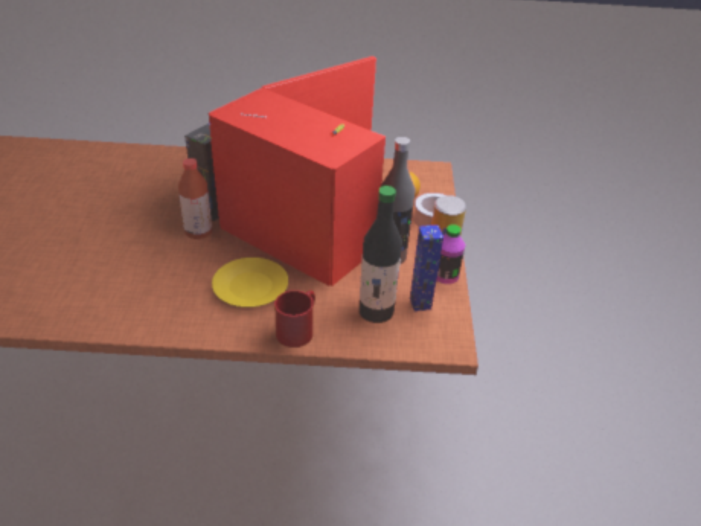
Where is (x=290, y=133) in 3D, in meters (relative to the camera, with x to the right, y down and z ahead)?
(-0.124, -0.266, 1.399)

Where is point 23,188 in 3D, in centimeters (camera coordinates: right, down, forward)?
(-83.3, -19.0, 173.3)

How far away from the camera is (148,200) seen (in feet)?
5.623

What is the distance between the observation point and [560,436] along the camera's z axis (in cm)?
219.6

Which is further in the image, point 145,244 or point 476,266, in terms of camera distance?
point 476,266

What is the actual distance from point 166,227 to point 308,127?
1.491 feet

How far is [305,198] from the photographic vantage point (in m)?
1.389

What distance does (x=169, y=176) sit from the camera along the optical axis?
1.806 m

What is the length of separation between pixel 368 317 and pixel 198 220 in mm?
472

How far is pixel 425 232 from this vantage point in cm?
132.7

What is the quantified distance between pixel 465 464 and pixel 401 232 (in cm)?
95.9

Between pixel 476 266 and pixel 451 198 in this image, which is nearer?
pixel 451 198

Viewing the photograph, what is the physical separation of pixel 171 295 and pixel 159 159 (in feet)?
1.879

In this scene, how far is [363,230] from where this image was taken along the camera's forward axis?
1.497 m

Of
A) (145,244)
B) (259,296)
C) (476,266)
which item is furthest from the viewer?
(476,266)

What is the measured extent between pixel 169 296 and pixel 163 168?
0.527 metres

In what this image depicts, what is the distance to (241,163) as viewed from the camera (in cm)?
146.2

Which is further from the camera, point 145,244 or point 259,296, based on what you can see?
point 145,244

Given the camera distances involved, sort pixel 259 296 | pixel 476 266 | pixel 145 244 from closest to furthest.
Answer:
pixel 259 296, pixel 145 244, pixel 476 266

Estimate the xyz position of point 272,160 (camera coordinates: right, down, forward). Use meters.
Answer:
(-0.161, -0.209, 1.395)

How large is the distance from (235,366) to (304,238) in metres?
1.058

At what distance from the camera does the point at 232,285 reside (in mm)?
1467

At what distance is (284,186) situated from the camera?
55.59 inches
